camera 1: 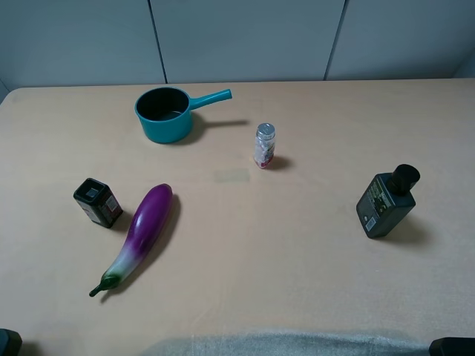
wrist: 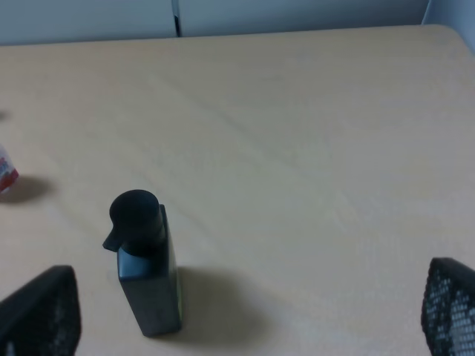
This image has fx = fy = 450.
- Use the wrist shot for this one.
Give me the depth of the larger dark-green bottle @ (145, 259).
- 31.1 centimeters
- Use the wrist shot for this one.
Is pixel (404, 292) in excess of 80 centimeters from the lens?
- no
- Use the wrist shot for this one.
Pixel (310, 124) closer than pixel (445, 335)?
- no
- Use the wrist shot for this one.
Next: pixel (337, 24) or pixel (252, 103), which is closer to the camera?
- pixel (252, 103)
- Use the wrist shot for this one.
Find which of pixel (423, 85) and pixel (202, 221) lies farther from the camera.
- pixel (423, 85)
